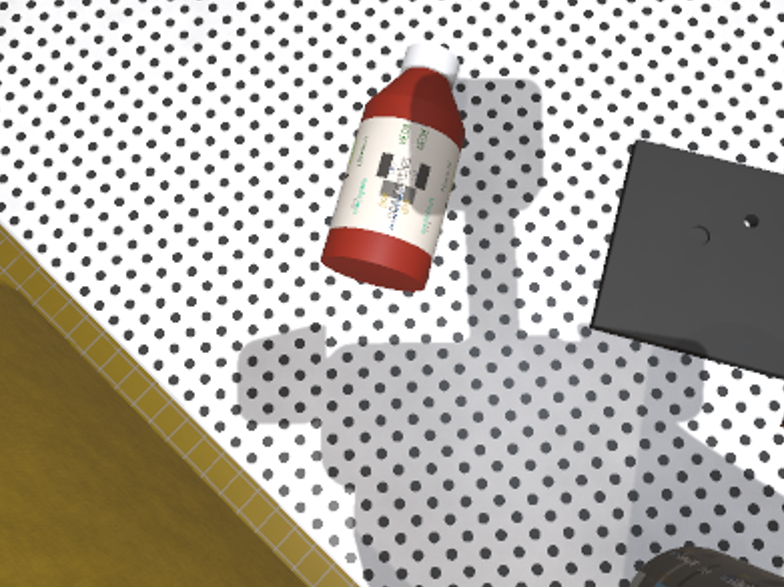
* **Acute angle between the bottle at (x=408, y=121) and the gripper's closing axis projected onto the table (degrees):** 75
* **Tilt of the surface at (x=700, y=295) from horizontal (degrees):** 0
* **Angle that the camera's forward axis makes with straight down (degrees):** 12
